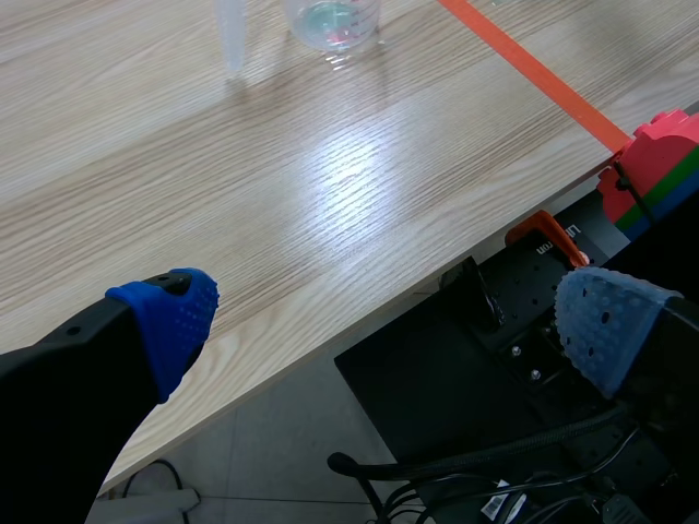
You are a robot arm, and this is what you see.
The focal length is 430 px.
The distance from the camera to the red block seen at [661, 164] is 266 mm.
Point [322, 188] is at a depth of 288 mm.
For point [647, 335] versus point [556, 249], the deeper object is point [556, 249].
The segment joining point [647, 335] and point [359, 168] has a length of 233 mm.
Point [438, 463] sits 415 mm from the camera.
